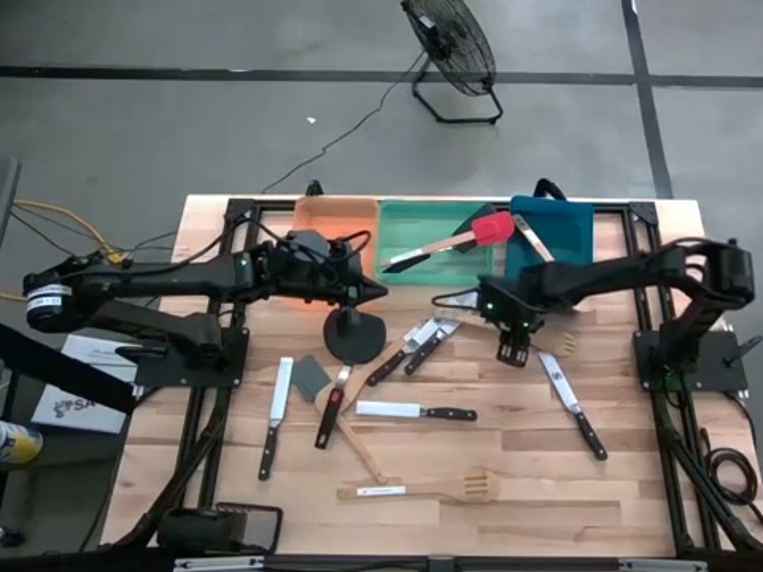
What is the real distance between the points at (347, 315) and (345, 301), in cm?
4.8
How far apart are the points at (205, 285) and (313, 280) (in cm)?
16.1
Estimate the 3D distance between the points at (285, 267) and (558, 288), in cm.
41.6
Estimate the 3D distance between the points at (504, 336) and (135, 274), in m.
0.626
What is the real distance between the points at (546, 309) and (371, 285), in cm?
30.5
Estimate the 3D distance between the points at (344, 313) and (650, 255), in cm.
47.0
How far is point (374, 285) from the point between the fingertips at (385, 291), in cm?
2.9
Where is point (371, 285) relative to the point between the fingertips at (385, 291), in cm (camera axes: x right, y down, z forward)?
-2.3, -1.1, -2.1
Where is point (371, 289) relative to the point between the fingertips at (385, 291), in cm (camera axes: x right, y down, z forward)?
-2.2, -0.3, -3.1
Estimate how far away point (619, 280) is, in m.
0.729
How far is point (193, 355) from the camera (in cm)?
91.2
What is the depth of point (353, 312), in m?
0.819
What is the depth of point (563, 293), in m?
0.774
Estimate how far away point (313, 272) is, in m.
0.823
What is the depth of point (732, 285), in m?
0.674
